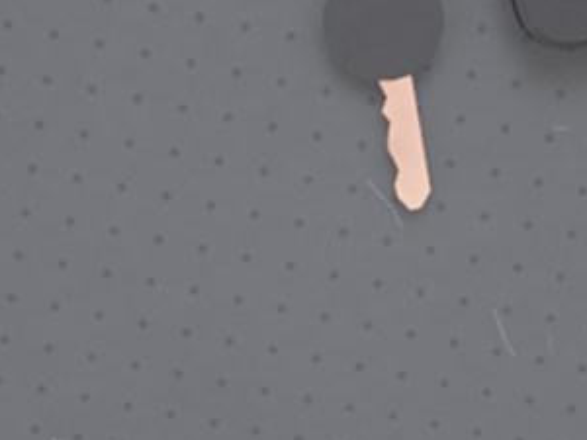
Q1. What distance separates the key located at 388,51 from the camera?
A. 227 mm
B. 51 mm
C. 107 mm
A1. A

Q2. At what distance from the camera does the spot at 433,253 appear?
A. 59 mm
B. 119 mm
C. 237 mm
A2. C

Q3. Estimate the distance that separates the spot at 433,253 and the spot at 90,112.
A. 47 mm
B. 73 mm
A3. B

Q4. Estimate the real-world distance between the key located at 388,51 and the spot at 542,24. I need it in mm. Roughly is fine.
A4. 30 mm

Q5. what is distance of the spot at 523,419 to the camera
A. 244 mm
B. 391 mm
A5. A

